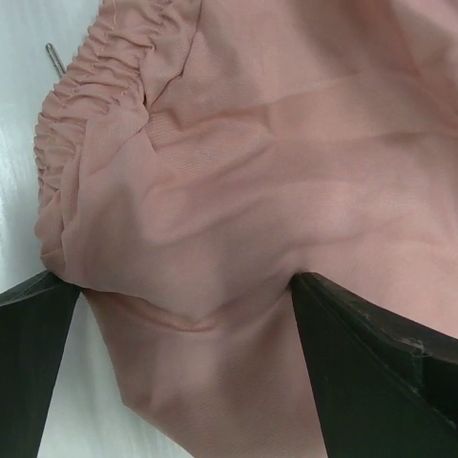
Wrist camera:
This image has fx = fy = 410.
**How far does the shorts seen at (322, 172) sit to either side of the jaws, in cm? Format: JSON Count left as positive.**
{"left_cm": -4.9}

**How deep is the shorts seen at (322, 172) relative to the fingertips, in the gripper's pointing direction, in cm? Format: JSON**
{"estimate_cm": 2.5}

